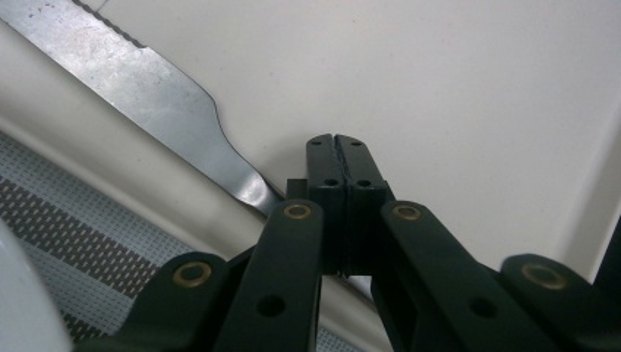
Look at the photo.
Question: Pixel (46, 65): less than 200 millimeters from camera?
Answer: Yes

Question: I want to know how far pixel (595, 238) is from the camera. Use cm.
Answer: 13.5 centimeters

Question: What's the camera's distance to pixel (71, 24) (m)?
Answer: 0.092 meters

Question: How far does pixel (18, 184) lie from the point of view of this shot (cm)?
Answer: 8.8 centimeters

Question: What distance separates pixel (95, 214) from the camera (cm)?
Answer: 9.2 centimeters

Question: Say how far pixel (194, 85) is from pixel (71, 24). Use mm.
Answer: 37 millimeters

